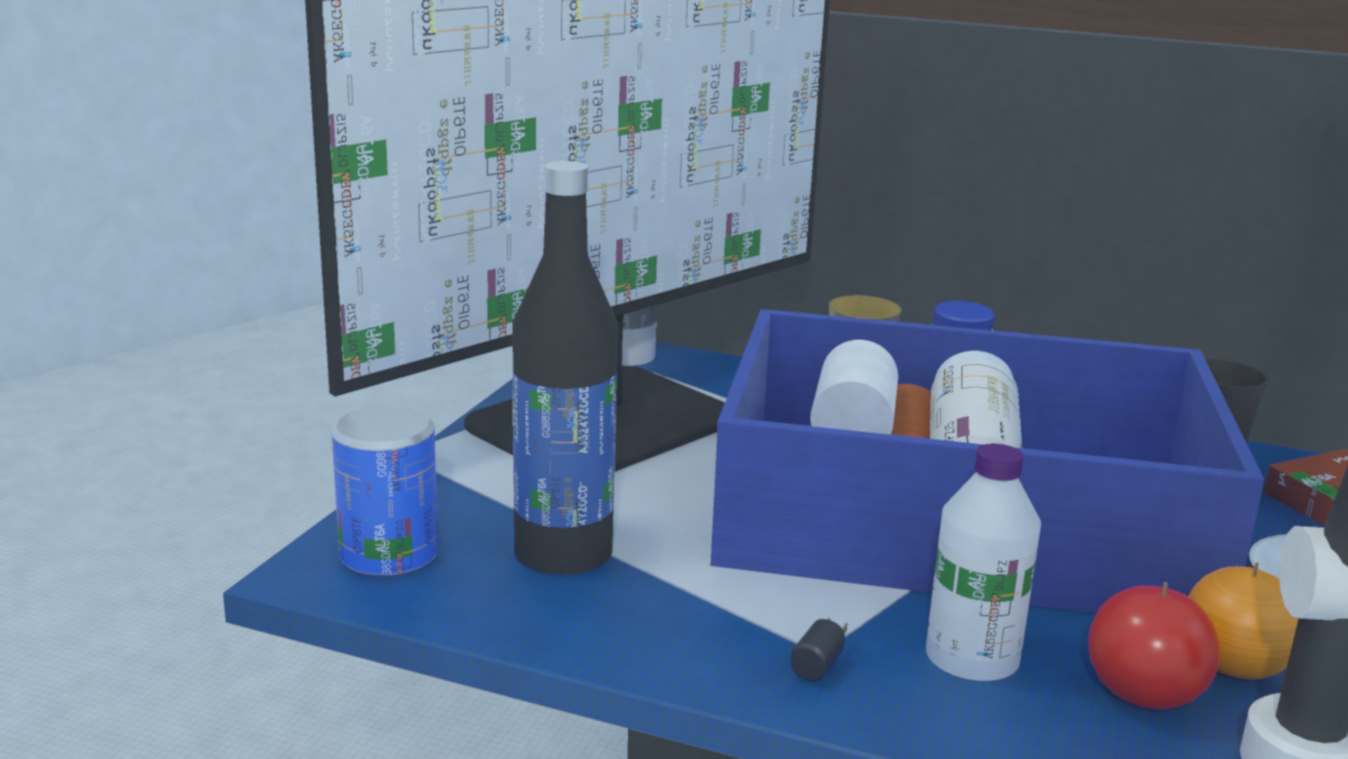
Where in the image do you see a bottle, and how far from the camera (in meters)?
(984, 570), 0.898 meters

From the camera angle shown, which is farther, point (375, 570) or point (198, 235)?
point (198, 235)

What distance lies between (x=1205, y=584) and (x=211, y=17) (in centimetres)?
307.0

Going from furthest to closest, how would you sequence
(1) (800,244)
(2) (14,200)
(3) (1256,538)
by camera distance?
(2) (14,200) > (1) (800,244) > (3) (1256,538)

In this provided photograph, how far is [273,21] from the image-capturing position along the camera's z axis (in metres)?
3.537

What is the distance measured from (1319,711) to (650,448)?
1.934 ft

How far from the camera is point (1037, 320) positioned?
61.64 inches

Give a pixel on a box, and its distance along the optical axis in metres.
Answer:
(1308,483), 1.168 metres

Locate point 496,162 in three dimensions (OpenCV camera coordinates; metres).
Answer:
(-0.142, -0.174, 1.109)

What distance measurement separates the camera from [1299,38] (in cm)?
405.4

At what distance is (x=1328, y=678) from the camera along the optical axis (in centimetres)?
80.3

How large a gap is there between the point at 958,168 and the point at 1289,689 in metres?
0.831

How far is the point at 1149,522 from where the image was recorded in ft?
3.208

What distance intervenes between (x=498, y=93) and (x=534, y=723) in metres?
1.281

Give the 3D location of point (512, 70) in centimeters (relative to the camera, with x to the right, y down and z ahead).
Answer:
(-12.7, -24.4, 109.4)

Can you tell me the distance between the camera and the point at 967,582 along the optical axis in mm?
905

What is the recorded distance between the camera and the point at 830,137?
1.579 meters

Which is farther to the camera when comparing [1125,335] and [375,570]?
[1125,335]

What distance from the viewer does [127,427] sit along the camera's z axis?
10.091ft
